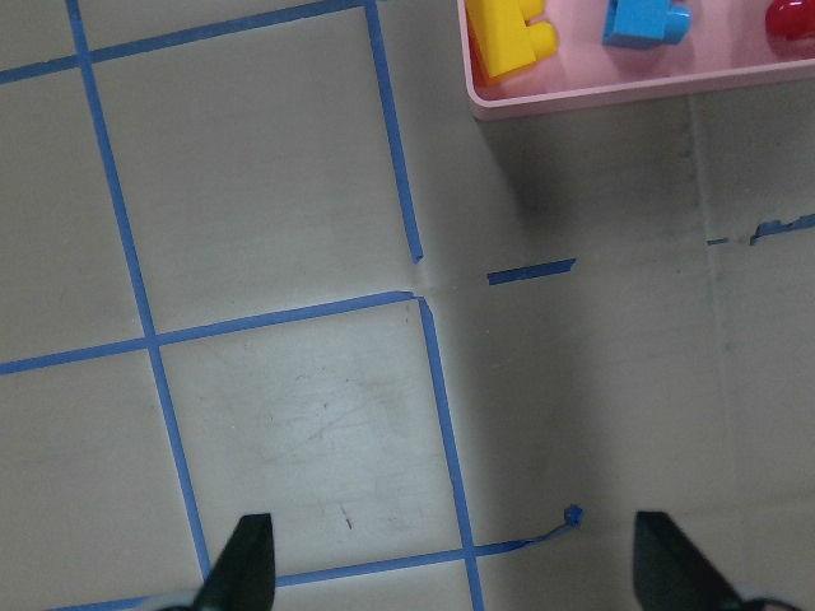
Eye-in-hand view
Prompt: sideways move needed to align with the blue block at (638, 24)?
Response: Right by 15.1 cm.

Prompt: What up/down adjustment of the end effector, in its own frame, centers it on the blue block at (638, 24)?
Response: Up by 23.2 cm.

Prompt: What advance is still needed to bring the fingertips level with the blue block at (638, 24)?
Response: 29.9 cm.

